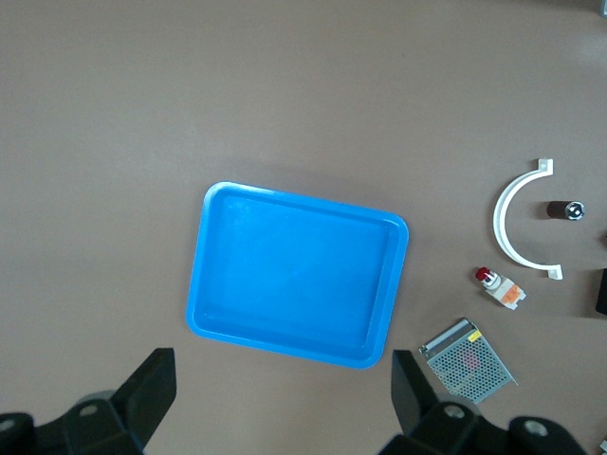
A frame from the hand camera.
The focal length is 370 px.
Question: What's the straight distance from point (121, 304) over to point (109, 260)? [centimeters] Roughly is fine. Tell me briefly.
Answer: Roughly 8 cm.

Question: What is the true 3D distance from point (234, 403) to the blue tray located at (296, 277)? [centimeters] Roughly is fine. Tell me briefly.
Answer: They're about 26 cm apart.

